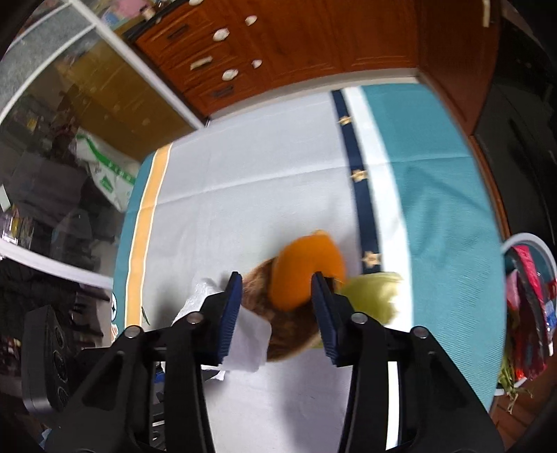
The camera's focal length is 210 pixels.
Point <134, 288> and point <165, 130>: which of them is farther from the lens?
(A) point <165, 130>
(B) point <134, 288>
Answer: A
Point <354, 125> and point <390, 378>: which of them is farther from the lens?
(A) point <354, 125>
(B) point <390, 378>
Answer: A
Point <405, 63> and point <118, 301>: which of them is farther from the lens?
(A) point <405, 63>
(B) point <118, 301>
Answer: A
